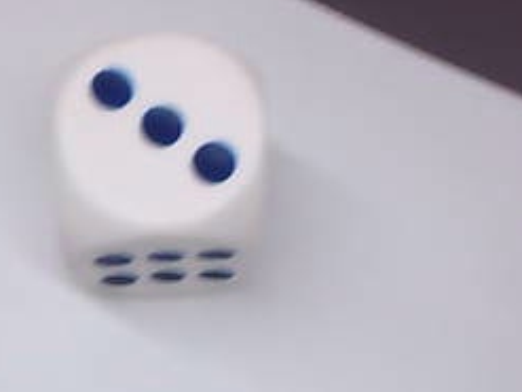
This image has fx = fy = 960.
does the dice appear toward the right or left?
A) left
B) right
A
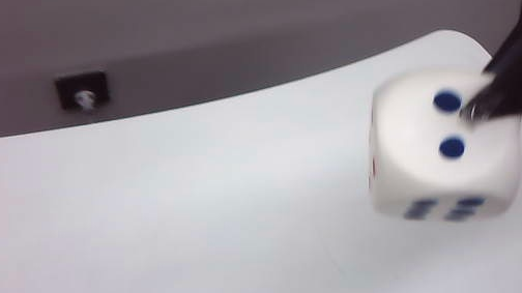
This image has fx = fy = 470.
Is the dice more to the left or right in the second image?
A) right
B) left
A
